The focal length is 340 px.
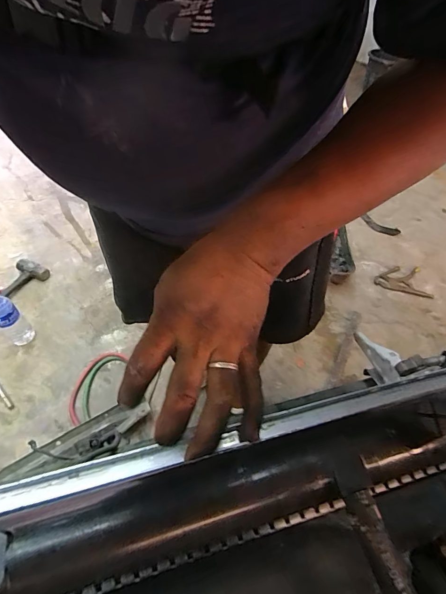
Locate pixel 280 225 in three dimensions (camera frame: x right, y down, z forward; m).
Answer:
(0.046, -0.058, 0.272)

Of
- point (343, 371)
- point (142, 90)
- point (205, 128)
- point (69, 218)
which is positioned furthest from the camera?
point (69, 218)

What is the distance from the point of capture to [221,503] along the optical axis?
0.629 feet

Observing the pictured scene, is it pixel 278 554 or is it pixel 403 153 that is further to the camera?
pixel 403 153

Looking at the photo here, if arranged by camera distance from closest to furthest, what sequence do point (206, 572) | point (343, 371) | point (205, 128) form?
point (206, 572), point (205, 128), point (343, 371)

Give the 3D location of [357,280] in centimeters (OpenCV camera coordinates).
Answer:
(55.1, -7.2, 138.5)

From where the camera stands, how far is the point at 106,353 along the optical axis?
119.9 cm

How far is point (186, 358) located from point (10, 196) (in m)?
1.779

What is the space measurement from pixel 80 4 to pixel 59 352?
1.169 metres

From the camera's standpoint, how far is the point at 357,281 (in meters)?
1.382

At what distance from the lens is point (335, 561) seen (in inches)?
8.36

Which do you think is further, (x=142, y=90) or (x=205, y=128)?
(x=205, y=128)

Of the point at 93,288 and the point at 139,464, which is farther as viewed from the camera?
the point at 93,288

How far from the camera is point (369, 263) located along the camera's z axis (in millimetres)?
1430

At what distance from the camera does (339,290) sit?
1381 millimetres

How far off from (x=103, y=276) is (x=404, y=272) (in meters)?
1.223

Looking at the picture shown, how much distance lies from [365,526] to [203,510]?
0.085m

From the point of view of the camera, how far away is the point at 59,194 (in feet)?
5.389

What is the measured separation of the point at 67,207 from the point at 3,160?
490 mm

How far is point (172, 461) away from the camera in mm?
270

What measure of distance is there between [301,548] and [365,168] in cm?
25.9

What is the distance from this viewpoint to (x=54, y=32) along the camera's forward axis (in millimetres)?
208

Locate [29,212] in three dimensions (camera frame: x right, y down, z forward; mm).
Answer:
(-879, -391, 1593)
